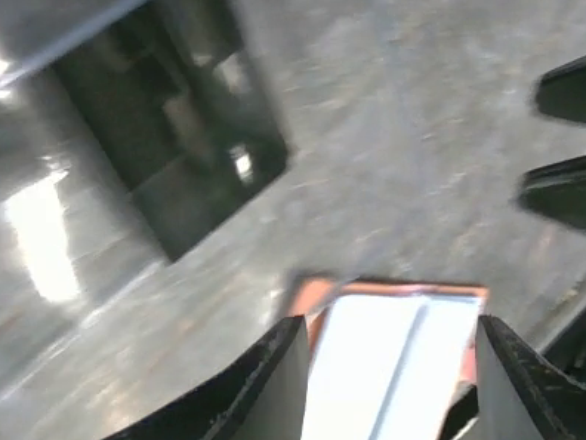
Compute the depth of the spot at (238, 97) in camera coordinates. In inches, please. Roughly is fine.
8 inches
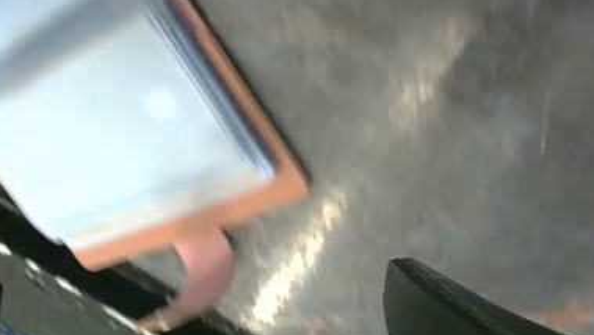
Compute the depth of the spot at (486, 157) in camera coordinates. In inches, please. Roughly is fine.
7 inches
